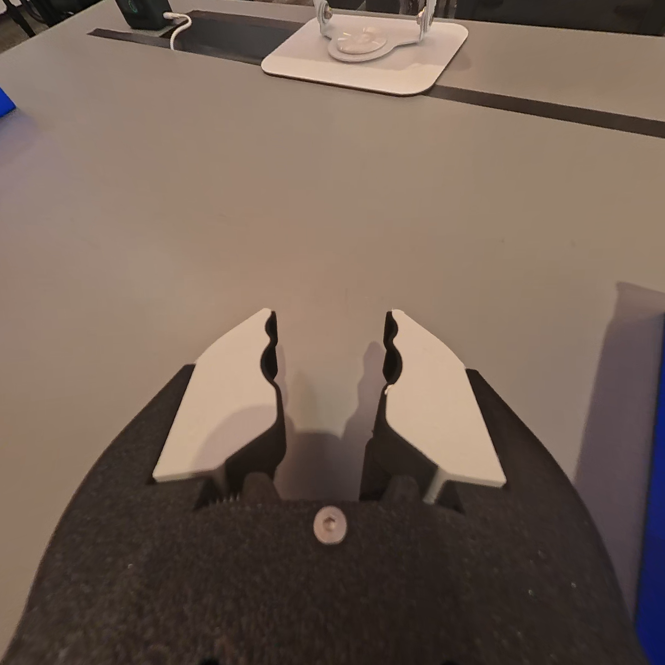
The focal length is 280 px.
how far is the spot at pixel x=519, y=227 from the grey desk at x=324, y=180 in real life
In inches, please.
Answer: The distance separating the grey desk at x=324, y=180 and the spot at pixel x=519, y=227 is roughly 6.6 in.
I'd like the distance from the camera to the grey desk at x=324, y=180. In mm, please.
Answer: The z-distance from the camera to the grey desk at x=324, y=180 is 257 mm.
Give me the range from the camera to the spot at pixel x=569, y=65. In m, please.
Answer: The distance between the lens and the spot at pixel x=569, y=65 is 0.293 m.
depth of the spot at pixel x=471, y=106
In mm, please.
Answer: In this image, the depth of the spot at pixel x=471, y=106 is roughly 281 mm.
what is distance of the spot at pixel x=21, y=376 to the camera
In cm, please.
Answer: The spot at pixel x=21, y=376 appears at a camera distance of 19.9 cm.
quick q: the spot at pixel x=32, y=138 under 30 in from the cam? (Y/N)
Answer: Y
